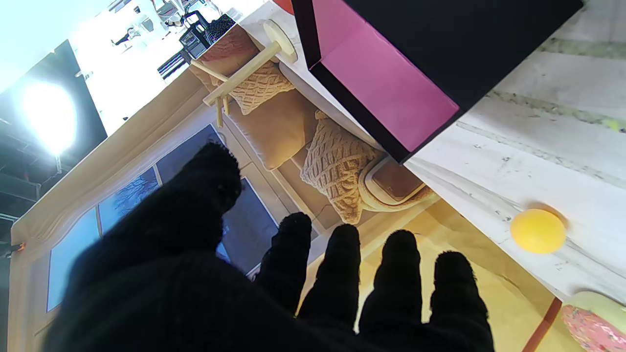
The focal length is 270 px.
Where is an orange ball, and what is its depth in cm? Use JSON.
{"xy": [537, 231], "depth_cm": 23.6}
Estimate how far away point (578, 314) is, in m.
0.272
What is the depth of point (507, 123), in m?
0.206
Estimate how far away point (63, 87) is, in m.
2.990
